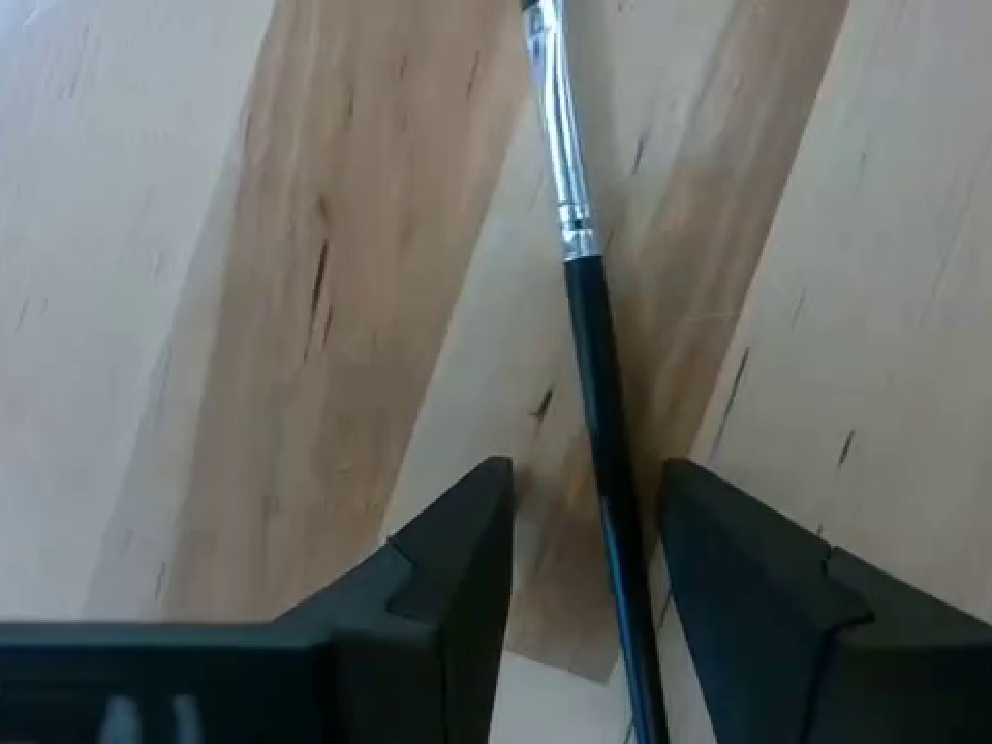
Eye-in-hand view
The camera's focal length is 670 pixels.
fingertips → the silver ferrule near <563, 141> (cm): 5
